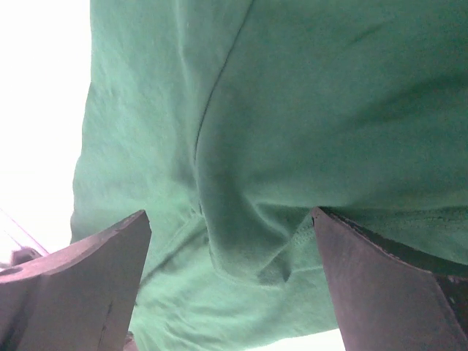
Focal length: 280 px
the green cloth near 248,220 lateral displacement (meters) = 0.011 to the right
